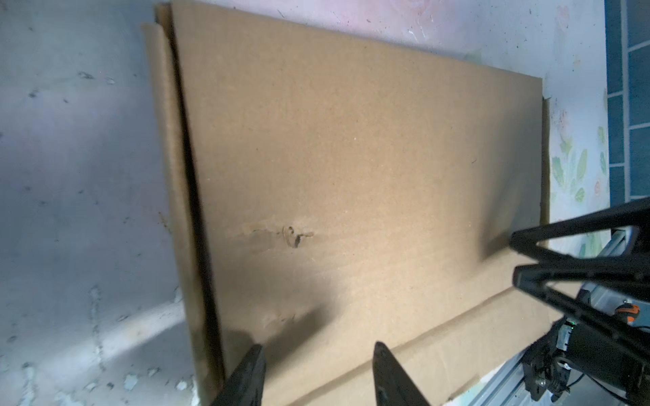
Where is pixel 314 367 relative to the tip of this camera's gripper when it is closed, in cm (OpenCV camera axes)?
(0.0, 1.8, 2.1)

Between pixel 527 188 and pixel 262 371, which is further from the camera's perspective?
pixel 527 188

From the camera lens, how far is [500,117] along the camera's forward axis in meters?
0.171

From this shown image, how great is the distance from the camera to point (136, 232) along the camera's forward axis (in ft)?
0.400

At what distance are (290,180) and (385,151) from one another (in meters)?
0.059

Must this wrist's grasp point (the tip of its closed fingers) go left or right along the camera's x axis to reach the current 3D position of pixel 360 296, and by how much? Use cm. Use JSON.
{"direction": "right", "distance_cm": 2.5}

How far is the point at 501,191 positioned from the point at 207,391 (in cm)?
22.4

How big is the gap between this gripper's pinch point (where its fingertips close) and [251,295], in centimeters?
3.5

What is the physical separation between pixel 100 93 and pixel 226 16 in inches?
3.00

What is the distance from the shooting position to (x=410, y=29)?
19.4 cm

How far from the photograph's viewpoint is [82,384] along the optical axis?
11.6 cm

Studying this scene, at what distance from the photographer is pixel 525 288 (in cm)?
14.5

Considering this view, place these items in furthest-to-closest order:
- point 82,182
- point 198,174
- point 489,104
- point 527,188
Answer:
point 527,188 → point 489,104 → point 82,182 → point 198,174

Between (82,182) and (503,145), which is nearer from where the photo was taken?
(82,182)

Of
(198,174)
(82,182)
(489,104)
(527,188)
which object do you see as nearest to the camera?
(198,174)

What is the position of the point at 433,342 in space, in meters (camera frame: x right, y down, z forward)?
(0.077, 0.074, 0.149)

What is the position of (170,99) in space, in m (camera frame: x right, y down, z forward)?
(-0.055, -0.043, 0.086)

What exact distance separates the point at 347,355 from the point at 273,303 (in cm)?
5.3

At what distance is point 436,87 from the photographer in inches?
5.58

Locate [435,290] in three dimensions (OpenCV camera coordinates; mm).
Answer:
(78, 42, 150)

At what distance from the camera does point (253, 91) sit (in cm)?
9.5

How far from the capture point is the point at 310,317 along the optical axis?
0.366 ft

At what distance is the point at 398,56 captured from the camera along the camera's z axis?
0.422ft

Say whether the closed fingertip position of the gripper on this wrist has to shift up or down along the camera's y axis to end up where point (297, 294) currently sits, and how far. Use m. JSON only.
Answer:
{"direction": "up", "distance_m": 0.019}

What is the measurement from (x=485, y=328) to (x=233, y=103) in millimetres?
217

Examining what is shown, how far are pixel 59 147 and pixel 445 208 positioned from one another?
8.33 inches

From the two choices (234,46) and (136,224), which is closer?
(234,46)
